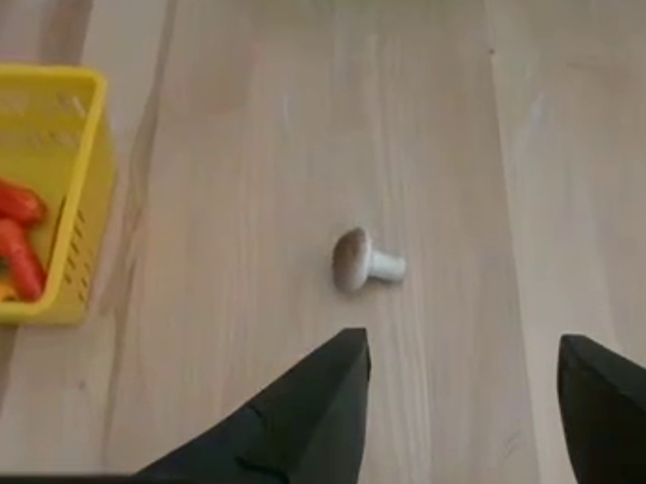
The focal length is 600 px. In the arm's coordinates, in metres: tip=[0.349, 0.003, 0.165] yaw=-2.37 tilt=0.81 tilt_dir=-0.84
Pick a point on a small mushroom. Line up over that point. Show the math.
Small mushroom: pixel (359, 260)
Going straight down, the gripper lands at: (419, 464)
Gap right in the picture ≈ -0.029 m
Gap up in the picture ≈ 0.086 m
Picture right, in the arm's axes = (cos(yaw), sin(yaw)) = (cos(-2.37), sin(-2.37)) = (-0.717, -0.697)
Picture up, in the arm's axes = (-sin(yaw), cos(yaw)) = (0.697, -0.717)
Move = gap right × picture right + gap up × picture up = -0.029 × (-0.717, -0.697) + 0.086 × (0.697, -0.717) = (0.081, -0.041) m
Target = tip + move = (0.349, 0.003) + (0.081, -0.041) = (0.430, -0.038) m
Distance to move = √(0.081² + (-0.041)²) = 0.091 m
Lined up before moving (within 0.02 m)? 0.091 ≥ 0.02, so no
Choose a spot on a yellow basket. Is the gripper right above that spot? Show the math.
Yellow basket: pixel (4, 117)
Going straight down, the gripper lands at: (419, 464)
Gap right in the picture ≈ -0.199 m
Gap up in the picture ≈ 0.147 m
Picture right, in the arm's axes = (cos(yaw), sin(yaw)) = (cos(-2.37), sin(-2.37)) = (-0.717, -0.697)
Picture up, in the arm's axes = (-sin(yaw), cos(yaw)) = (0.697, -0.717)
Move = gap right × picture right + gap up × picture up = -0.199 × (-0.717, -0.697) + 0.147 × (0.697, -0.717) = (0.245, 0.033) m
Target = tip + move = (0.349, 0.003) + (0.245, 0.033) = (0.594, 0.036) m
Distance to move = √(0.245² + 0.033²) = 0.247 m
Lined up (within 0.02 m)? 0.247 ≥ 0.02, so no
